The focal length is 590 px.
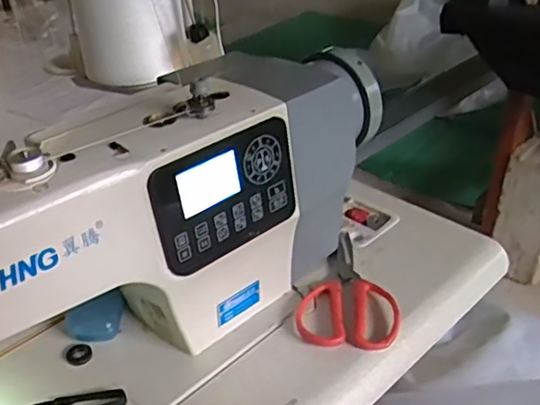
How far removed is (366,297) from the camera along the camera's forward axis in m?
0.638

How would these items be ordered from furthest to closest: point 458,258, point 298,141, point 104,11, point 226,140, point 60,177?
point 104,11 → point 458,258 → point 298,141 → point 226,140 → point 60,177

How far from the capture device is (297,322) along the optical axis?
616 millimetres

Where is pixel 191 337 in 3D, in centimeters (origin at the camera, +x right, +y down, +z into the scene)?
(-7.7, 13.2, 57.0)

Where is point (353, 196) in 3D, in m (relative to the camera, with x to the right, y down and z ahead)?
(0.116, -0.008, 0.825)

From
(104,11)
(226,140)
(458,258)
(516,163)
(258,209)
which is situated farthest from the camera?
(516,163)

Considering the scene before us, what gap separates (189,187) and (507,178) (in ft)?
4.666

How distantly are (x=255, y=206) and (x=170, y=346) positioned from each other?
0.567 ft

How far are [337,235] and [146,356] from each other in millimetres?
266

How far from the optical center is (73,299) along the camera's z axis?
451 millimetres

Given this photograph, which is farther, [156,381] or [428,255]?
[428,255]

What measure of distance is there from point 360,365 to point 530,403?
0.922 ft

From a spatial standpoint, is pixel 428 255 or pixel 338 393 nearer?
pixel 338 393

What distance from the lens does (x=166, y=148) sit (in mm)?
473

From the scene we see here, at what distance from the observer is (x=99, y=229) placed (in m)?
0.448

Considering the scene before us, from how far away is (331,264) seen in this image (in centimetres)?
69.8

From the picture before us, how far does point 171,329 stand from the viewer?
56.6 centimetres

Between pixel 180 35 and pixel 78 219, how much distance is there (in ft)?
1.673

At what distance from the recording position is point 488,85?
268.3 cm

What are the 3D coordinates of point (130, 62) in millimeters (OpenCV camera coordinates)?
(-209, -208, 883)

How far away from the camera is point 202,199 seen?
0.498 m

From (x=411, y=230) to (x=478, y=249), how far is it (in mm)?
81

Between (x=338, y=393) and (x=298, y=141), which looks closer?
(x=338, y=393)
